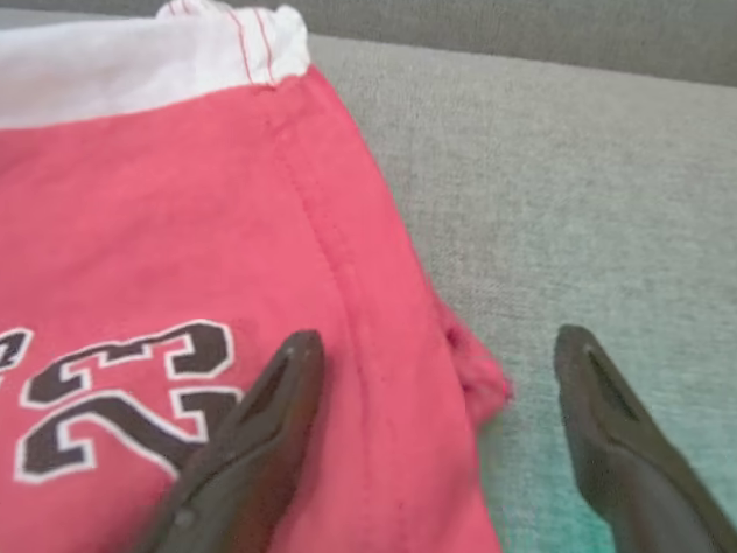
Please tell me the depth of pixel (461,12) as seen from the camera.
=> About 26.2 centimeters.
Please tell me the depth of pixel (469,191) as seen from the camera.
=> About 13.4 centimeters.
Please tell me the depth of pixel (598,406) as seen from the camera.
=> About 8.4 centimeters.
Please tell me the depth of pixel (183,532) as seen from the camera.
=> About 6.8 centimeters.
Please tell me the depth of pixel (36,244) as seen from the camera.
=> About 12.2 centimeters.
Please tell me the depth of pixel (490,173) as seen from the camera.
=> About 13.8 centimeters.
